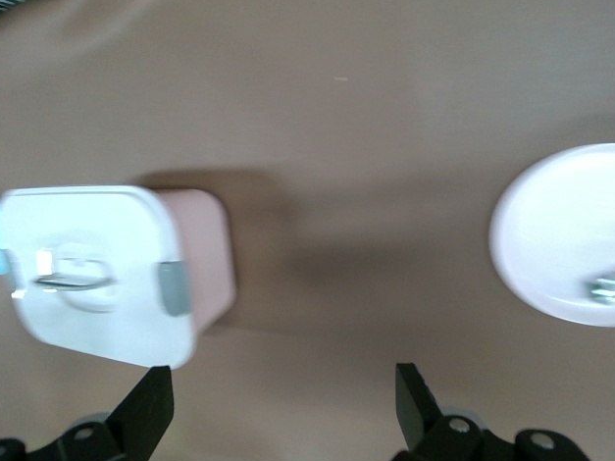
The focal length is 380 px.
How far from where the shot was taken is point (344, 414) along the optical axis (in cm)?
57.0

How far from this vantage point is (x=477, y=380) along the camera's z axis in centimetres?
47.2

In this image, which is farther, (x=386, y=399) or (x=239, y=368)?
(x=239, y=368)

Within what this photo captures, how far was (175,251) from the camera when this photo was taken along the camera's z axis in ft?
1.42

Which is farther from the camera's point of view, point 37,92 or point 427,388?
point 37,92

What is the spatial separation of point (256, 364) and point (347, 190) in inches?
13.01

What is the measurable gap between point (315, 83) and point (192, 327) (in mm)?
335

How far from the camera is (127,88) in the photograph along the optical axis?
589mm

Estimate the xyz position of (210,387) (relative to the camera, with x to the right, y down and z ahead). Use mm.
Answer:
(-175, 283, 679)

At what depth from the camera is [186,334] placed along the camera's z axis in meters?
0.46

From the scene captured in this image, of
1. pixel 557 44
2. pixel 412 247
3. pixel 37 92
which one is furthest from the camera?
pixel 37 92

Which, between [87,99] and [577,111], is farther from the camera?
[87,99]

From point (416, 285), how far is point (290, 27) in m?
0.35

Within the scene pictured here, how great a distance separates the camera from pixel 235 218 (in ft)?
1.85

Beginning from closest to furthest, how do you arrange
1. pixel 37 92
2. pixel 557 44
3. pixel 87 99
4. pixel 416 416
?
pixel 416 416, pixel 557 44, pixel 87 99, pixel 37 92

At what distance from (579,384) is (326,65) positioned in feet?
1.54

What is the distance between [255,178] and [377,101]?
0.640ft

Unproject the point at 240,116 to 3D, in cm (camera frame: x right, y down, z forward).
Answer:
(-9.1, -15.6, 51.9)

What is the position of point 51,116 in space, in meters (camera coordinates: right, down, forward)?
(-0.458, -0.205, 0.676)

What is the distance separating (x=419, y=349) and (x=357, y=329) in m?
0.09

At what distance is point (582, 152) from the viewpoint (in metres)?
0.36

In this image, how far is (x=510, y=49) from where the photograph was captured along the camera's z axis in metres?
0.38

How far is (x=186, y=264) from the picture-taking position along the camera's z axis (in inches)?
17.96
